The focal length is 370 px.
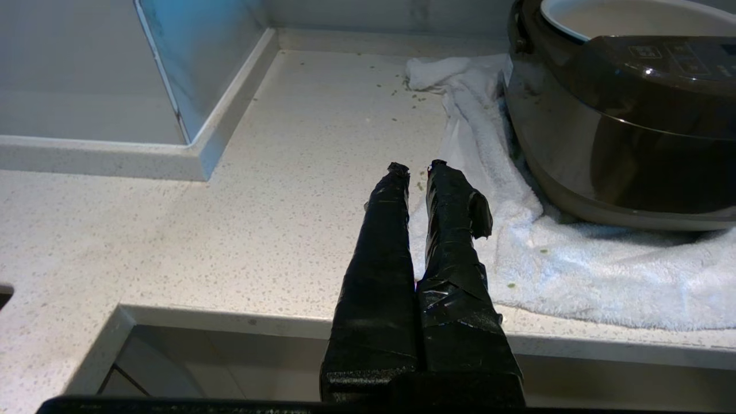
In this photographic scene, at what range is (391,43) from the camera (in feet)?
2.371

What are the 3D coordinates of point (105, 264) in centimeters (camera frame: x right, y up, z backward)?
(-25.6, -5.1, -37.1)

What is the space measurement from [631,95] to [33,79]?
55.6cm

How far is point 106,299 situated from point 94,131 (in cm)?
20.6

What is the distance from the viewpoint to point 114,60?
0.368m

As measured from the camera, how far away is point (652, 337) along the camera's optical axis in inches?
13.01

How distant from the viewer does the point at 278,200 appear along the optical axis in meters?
0.434

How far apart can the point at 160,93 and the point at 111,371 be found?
0.271 meters

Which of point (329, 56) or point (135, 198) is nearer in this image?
point (135, 198)

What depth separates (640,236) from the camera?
15.56 inches

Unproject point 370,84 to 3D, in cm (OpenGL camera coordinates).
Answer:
(0.7, 21.9, -64.5)

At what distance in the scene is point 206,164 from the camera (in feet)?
1.476

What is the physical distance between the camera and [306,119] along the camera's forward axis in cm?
55.6

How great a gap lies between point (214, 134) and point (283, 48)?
35.2 cm

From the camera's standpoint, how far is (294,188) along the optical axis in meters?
0.451

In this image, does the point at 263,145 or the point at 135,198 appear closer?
the point at 135,198

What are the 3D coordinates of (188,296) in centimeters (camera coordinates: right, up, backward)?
(-16.4, -7.7, -34.8)

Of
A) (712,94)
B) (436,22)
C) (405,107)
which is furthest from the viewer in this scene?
(436,22)

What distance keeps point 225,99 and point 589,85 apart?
16.69 inches

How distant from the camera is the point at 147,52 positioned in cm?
36.1

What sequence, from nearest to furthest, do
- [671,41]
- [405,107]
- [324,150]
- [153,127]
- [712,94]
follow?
1. [712,94]
2. [671,41]
3. [153,127]
4. [324,150]
5. [405,107]

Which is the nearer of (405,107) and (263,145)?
(263,145)

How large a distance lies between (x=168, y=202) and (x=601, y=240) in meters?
0.472
